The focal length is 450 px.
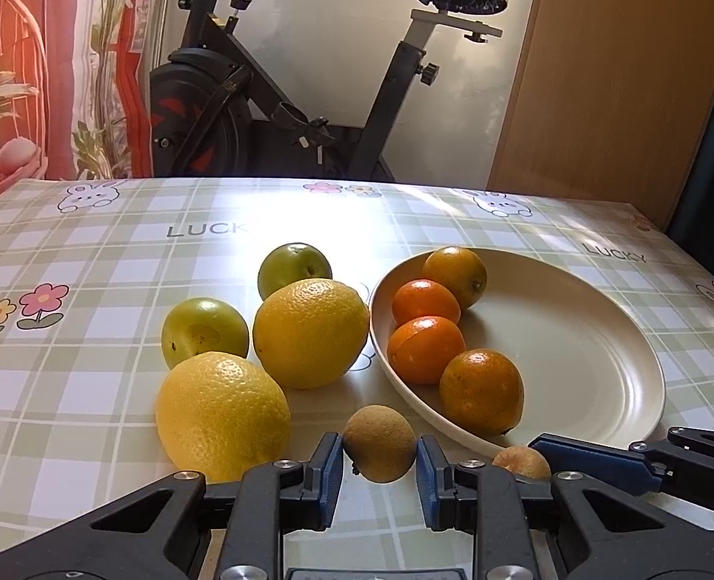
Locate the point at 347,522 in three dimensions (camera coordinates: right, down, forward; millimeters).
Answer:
(-5, 93, 166)

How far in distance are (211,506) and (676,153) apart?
710 mm

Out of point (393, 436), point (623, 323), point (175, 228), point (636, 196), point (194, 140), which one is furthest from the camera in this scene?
point (194, 140)

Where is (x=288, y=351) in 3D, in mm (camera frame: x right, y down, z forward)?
(-31, 27, 199)

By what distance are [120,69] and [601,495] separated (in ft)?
3.606

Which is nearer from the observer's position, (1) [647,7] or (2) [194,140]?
(1) [647,7]

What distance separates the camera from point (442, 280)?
0.271 m

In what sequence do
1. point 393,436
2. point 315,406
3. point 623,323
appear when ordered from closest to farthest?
point 393,436 < point 315,406 < point 623,323

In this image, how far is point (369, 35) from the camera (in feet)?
3.775

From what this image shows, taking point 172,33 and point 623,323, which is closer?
point 623,323

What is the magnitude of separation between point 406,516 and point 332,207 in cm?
29.3

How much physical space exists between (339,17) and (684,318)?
1.195 meters

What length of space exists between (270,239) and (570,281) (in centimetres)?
22.7

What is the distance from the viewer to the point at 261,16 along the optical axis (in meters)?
1.162

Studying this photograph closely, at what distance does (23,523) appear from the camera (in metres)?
0.136

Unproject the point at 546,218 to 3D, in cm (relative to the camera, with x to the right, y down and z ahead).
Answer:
(20.5, -8.3, 46.4)

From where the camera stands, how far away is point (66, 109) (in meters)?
0.617

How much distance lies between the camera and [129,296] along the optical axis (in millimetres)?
272

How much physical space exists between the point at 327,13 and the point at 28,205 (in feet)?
3.515

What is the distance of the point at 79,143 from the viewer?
2.320ft

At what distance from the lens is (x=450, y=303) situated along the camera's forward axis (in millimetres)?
257

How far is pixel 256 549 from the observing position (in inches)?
2.57

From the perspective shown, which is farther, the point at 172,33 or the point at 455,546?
the point at 172,33
